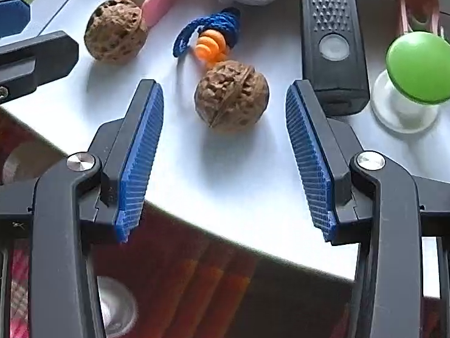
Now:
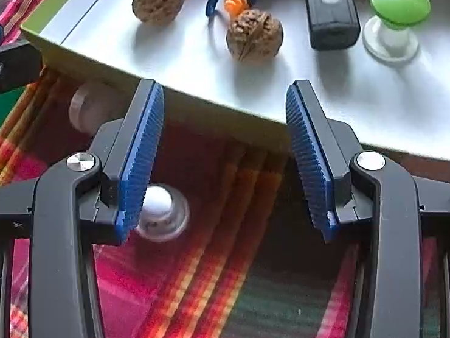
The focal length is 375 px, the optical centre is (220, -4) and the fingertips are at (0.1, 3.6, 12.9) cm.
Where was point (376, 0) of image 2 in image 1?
[393, 62]
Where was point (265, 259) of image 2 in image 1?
out of view
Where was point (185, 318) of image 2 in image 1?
out of view
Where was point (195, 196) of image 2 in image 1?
[146, 290]
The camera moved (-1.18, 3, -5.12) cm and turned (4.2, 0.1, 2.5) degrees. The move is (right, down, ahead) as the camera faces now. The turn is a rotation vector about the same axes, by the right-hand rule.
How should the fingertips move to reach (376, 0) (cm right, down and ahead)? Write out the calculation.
In image 1: (393, 62)
Lens distortion: significant, but it mostly cancels in the depth
Corrected for the turn = (393, 62) rotated by (-4.2, -0.1, -2.5) degrees = (398, 83)
Disparity in y = 83 - 0 = 83 px
Pixels from centre = 83 - (-4) = 87 px
Depth = (focal length * move down - pixels from centre * move ahead) / disparity = (375 * 3 - 87 * (-5.12)) / 83 = (1125 - (-445.44)) / 83 = 1570.44 / 83 = 18.9 cm
Right of the camera: about 8.3 cm
Down from the camera: about 0.3 cm
From the fingertips = (right, down, depth) - fingertips = (8.3, 0.3, 18.9) - (0.1, 3.6, 12.9) = (8.2, -3.3, 6.0) cm
If I closed now, would that point be between the fingertips? no
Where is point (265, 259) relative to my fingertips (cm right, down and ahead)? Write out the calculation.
In image 1: out of view, so can't triangulate
Depth by eye: about 12.7 cm
Right of the camera: about 1.9 cm
Down from the camera: about 10.9 cm
From the fingertips = (right, down, depth) - fingertips = (1.9, 10.9, 12.7) - (0.1, 3.6, 12.9) = (1.8, 7.3, -0.2) cm
If I closed now, would that point be between the fingertips? no
